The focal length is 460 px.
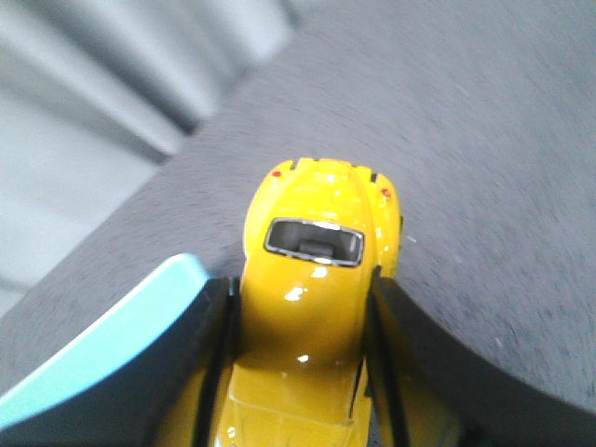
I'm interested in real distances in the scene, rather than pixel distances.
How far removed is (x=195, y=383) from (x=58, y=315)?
0.45 meters

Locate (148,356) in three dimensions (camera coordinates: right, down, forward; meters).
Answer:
(-0.026, 0.027, 0.080)

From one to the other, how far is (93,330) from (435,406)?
297 mm

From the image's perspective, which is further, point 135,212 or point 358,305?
point 135,212

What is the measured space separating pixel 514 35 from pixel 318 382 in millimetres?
399

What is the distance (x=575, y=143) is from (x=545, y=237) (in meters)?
0.08

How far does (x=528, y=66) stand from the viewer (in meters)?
0.39

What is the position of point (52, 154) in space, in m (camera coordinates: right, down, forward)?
(-0.218, -0.043, 0.408)

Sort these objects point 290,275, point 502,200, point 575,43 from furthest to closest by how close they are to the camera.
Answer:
point 575,43 > point 502,200 > point 290,275

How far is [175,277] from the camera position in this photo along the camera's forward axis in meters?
0.32

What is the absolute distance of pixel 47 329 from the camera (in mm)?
463

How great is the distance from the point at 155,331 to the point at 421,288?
205mm

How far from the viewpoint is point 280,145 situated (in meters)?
0.46

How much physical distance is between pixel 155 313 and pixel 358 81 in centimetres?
28.7

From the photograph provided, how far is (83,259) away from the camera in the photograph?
19.14 inches

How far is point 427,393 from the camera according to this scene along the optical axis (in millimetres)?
73

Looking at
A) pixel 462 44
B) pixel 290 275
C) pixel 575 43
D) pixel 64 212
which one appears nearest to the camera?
pixel 290 275

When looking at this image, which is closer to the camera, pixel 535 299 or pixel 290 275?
pixel 290 275

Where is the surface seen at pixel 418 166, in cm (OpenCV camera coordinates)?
(10.2, -3.1, 39.1)

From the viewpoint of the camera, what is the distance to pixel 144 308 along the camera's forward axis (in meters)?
0.33

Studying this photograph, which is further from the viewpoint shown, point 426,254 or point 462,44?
point 462,44

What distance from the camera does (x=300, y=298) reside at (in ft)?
0.38

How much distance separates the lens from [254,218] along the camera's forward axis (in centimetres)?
13.1
